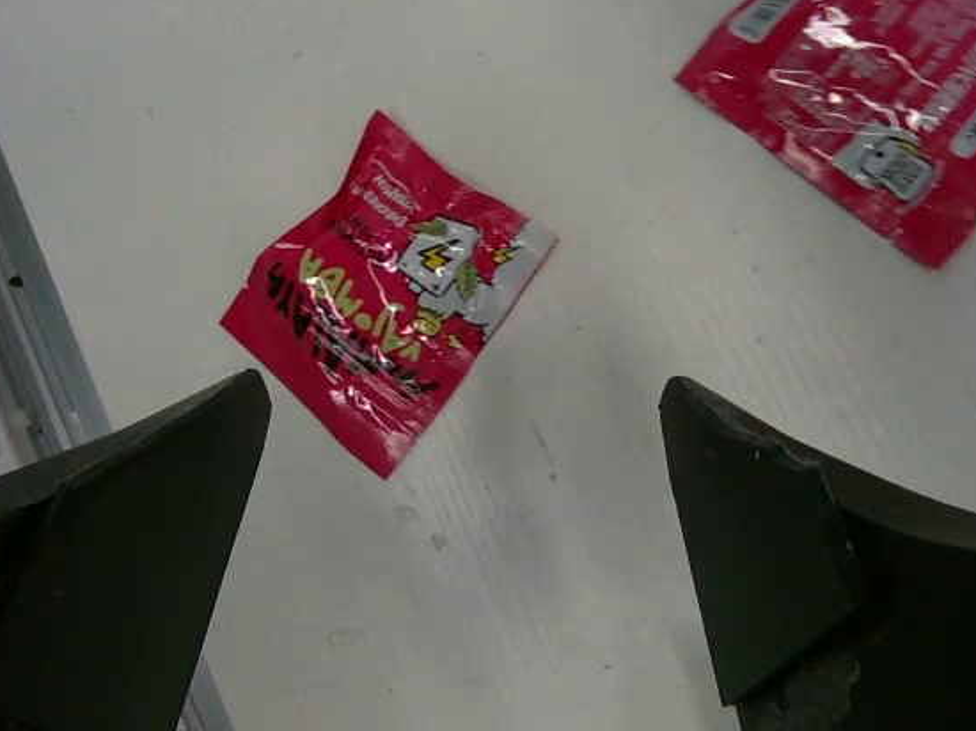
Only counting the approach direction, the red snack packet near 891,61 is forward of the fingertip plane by 0.121 metres.
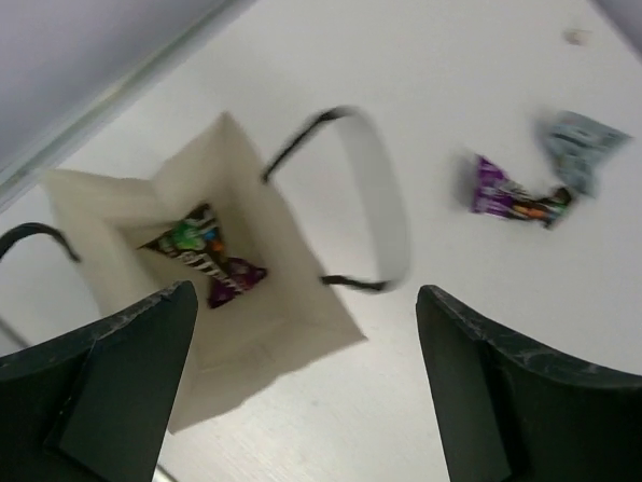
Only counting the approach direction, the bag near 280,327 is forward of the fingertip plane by 0.110 metres.
